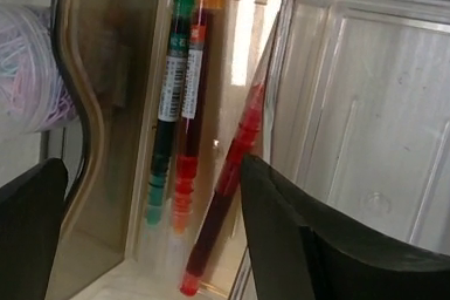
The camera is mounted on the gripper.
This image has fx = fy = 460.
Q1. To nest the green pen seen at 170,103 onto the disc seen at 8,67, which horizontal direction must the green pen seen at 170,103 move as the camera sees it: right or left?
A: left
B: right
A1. A

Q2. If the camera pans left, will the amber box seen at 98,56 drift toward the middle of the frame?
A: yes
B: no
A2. A

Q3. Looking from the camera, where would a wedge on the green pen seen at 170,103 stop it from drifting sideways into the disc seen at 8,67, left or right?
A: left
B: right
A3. A

